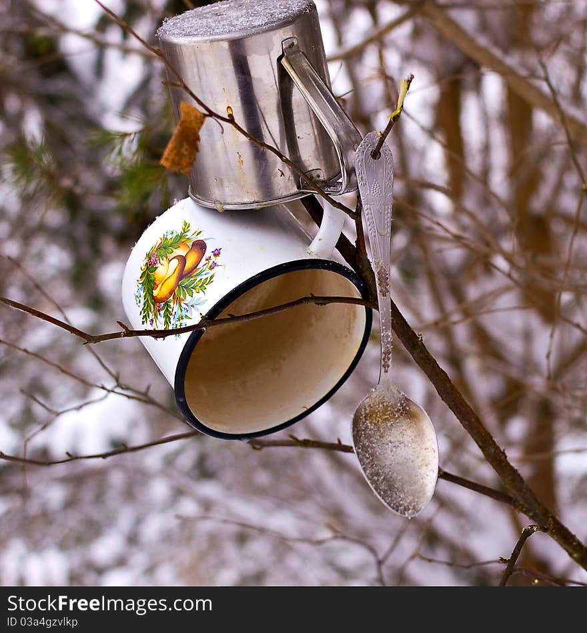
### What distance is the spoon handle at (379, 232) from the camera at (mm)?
398

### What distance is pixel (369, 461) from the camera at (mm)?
431

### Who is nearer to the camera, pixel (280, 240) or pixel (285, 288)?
pixel (280, 240)

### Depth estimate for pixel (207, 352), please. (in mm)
489

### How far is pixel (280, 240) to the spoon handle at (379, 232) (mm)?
39

